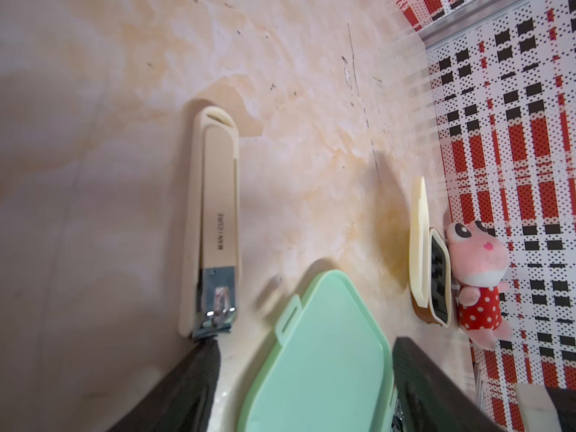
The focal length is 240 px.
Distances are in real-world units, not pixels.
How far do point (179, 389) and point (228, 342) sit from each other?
3.4cm

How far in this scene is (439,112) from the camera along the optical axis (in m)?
0.537

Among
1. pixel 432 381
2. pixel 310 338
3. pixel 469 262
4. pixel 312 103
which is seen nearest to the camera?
pixel 432 381

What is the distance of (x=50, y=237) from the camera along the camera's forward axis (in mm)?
71

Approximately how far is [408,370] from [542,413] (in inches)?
7.78

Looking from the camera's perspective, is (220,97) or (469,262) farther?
(469,262)

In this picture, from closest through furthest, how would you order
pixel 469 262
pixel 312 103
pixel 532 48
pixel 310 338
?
pixel 310 338 → pixel 312 103 → pixel 469 262 → pixel 532 48

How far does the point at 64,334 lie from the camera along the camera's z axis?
0.233 ft

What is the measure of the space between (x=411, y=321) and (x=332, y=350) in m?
0.157

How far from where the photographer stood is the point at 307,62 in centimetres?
17.0

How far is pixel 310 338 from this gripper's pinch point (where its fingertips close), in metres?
0.050

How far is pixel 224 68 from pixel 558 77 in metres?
0.622

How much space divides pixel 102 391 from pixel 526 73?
696 mm

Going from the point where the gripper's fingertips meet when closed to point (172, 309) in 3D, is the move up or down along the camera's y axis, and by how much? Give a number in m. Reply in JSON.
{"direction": "up", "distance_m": 0.018}

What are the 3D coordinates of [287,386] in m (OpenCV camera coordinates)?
(0.000, 0.081, 0.124)

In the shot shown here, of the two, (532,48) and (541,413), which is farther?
(532,48)

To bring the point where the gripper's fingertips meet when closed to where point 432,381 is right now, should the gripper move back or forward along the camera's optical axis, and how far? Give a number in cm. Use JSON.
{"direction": "back", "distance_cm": 2.8}

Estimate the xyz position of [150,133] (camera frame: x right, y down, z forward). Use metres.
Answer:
(-0.050, -0.028, 0.092)

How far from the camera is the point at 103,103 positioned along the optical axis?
8.3cm

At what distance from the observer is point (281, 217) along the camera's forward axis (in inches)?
5.30

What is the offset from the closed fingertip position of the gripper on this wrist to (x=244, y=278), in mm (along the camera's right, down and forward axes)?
(-26, -23, 18)

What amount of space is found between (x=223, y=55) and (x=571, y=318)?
0.728m

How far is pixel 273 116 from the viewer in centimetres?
13.9

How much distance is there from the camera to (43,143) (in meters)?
0.072

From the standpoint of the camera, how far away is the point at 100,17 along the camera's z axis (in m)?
0.084

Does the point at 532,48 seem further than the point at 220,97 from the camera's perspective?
Yes

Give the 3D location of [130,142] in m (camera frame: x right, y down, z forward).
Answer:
(-0.054, -0.024, 0.087)
